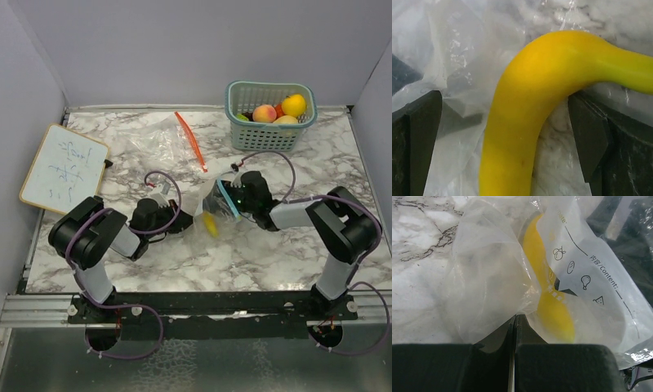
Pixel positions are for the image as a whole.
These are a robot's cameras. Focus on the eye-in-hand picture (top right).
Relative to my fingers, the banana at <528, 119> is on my right.
